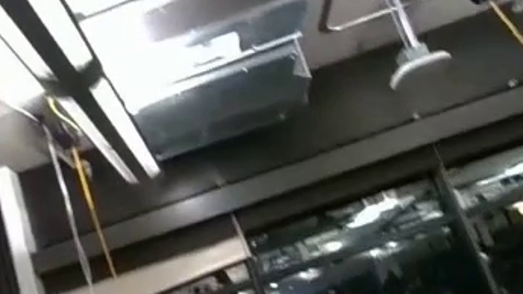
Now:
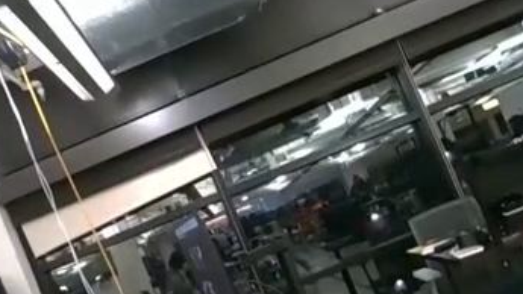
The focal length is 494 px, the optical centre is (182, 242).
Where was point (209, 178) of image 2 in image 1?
[243, 264]
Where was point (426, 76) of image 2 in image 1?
[462, 179]
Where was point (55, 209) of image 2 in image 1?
[90, 283]
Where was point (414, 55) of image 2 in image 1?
[450, 159]
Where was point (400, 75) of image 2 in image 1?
[437, 177]
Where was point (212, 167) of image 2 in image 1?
[247, 254]
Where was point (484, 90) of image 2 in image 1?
[521, 196]
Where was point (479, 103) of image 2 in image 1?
[516, 207]
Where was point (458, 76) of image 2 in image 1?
[494, 180]
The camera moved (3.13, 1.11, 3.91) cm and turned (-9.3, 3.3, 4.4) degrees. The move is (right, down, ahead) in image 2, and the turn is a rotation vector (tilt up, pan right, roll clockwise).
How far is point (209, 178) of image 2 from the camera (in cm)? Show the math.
Match in image 1: (243, 264)
Lens distortion: small
Corrected for the turn = (243, 264) rotated by (9.3, -3.3, -4.4) degrees = (213, 180)
Parallax in x = 213 - 209 = 4 px, too small to triangulate
Estimated depth ~ 427.5 cm
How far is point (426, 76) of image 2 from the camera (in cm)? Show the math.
Match in image 1: (462, 179)
Lens distortion: small
Corrected for the turn = (462, 179) rotated by (9.3, -3.3, -4.4) degrees = (426, 78)
Parallax in y = 78 - 76 = 2 px, too small to triangulate
Estimated depth ~ 407.2 cm
